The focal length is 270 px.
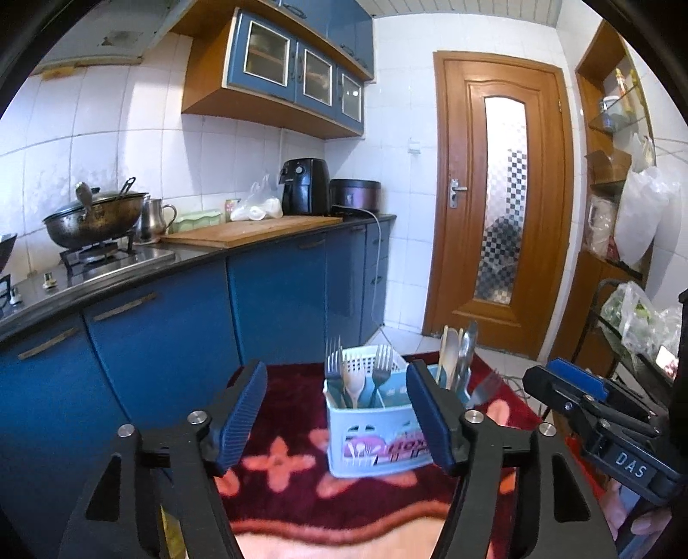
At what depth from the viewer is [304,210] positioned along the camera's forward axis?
117.3cm

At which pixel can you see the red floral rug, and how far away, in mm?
(280, 465), 322 mm

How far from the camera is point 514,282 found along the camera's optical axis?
1393mm

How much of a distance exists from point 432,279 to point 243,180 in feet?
4.142

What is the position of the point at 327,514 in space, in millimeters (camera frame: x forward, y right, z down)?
(244, -14, 272)

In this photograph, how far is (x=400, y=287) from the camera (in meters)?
1.769

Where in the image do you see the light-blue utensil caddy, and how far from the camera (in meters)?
[379, 439], 0.279 meters

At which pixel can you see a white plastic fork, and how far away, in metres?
(354,383), 0.319 metres

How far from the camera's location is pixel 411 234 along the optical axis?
1622mm

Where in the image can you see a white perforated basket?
[366, 357]

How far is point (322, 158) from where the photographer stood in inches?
66.95

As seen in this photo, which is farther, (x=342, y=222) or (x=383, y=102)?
(x=383, y=102)

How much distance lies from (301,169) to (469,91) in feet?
3.811

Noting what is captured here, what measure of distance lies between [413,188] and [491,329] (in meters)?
1.035

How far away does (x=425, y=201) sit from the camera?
4.947ft

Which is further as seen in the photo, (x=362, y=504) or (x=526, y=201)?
(x=526, y=201)

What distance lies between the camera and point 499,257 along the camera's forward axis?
139.4 centimetres

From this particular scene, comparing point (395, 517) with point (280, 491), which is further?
point (280, 491)

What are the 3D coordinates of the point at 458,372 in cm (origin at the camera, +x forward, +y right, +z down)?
(32.3, 16.3, 10.5)

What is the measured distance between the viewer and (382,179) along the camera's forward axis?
158.8 cm

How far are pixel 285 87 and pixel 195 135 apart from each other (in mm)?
436
